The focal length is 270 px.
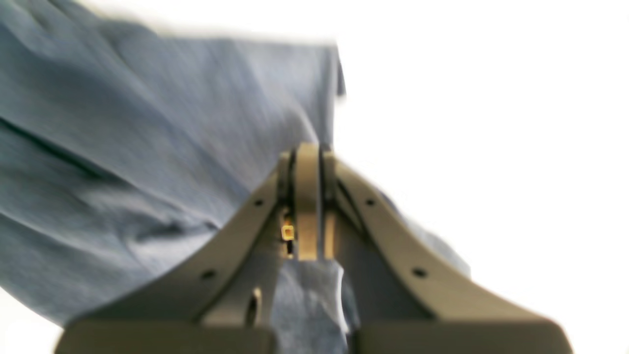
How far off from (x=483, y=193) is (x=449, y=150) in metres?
0.050

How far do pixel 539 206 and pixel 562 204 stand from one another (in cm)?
2.6

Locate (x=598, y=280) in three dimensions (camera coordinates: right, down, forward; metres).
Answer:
(0.285, 0.103, 0.264)

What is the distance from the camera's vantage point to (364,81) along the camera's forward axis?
20.9 centimetres

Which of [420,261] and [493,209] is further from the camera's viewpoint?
[493,209]

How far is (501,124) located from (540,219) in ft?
0.319

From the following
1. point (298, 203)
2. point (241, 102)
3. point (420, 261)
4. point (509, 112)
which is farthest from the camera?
point (509, 112)

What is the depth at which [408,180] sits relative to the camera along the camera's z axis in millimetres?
221

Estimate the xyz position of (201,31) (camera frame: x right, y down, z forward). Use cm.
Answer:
(-7.8, -10.0, 18.5)

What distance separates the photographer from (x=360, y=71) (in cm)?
20.8

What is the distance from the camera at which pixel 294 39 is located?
191 millimetres

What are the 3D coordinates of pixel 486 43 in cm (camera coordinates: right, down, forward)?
(14.4, -11.2, 22.3)

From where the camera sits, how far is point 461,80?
0.223m

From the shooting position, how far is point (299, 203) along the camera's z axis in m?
0.094

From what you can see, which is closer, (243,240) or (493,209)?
(243,240)

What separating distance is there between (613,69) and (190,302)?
1.270 ft

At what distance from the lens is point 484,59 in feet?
0.736

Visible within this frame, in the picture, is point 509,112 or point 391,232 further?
point 509,112

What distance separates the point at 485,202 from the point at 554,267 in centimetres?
10.3

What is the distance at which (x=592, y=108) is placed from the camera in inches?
9.77

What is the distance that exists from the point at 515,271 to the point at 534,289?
1.20 inches

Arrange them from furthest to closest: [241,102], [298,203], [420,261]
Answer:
1. [241,102]
2. [298,203]
3. [420,261]

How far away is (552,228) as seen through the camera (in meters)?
0.249
